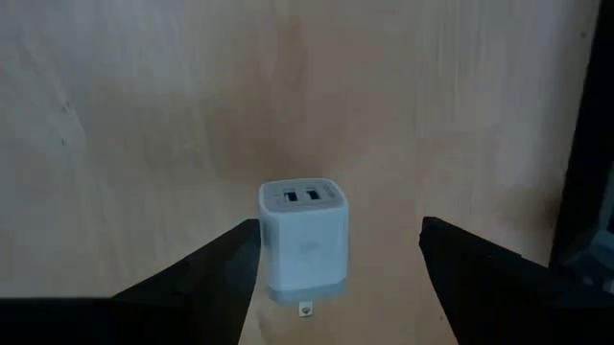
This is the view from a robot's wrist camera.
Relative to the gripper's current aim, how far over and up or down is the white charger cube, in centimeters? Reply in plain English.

Approximately 1.2 cm left and 0.4 cm down.

